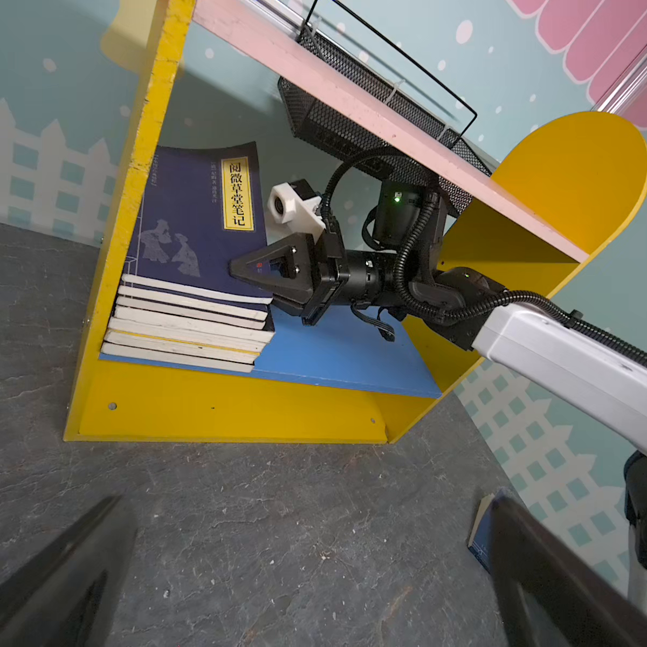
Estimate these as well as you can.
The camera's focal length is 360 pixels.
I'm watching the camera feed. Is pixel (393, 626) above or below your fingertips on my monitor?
below

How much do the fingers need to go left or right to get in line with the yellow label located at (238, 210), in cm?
7.0 cm left

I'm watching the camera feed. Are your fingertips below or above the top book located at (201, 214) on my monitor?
below

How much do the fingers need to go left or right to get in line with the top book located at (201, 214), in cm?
10.4 cm left

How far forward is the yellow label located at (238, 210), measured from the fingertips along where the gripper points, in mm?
335 mm

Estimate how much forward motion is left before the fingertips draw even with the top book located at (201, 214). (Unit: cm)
31.5 cm

